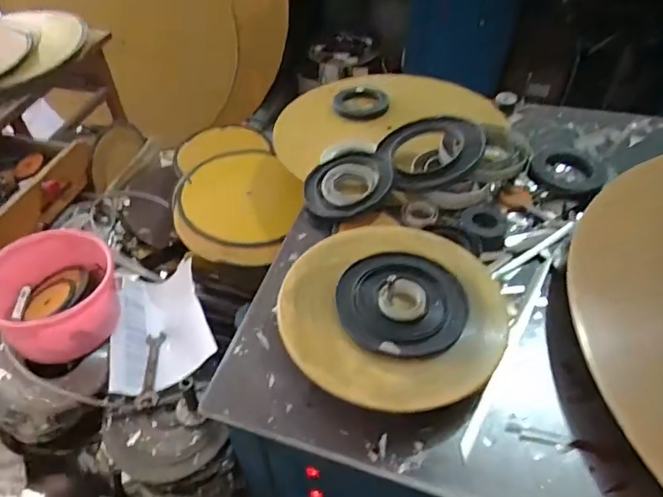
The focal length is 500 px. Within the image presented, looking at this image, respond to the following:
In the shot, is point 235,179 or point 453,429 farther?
point 235,179

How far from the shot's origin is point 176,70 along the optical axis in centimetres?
222.3

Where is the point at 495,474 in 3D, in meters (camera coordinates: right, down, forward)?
(0.181, 0.251, 0.573)

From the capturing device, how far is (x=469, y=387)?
596 mm

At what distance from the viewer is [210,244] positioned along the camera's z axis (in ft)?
3.088

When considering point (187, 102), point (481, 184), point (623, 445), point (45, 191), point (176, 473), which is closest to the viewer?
point (623, 445)

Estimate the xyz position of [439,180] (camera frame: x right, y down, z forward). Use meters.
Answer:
(0.183, -0.115, 0.873)

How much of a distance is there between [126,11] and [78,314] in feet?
5.826

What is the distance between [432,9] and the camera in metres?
2.005

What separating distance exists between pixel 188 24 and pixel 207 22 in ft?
0.304

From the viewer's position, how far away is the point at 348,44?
236.6 centimetres

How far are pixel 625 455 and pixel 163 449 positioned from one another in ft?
2.072

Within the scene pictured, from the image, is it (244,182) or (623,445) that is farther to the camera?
(244,182)

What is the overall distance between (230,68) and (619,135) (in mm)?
1642

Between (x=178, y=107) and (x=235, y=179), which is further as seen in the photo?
(x=178, y=107)

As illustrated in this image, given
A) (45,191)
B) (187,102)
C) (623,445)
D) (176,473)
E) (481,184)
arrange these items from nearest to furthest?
(623,445), (176,473), (481,184), (45,191), (187,102)

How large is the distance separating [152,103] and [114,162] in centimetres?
117.0

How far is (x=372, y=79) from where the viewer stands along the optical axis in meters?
1.158

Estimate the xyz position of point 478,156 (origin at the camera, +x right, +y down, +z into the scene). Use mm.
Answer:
(241, -153, 854)

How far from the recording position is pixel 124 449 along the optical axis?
2.609ft

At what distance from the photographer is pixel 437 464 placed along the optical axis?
58.2 cm

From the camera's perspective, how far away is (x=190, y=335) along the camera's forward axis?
920 millimetres

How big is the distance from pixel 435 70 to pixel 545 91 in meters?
0.741
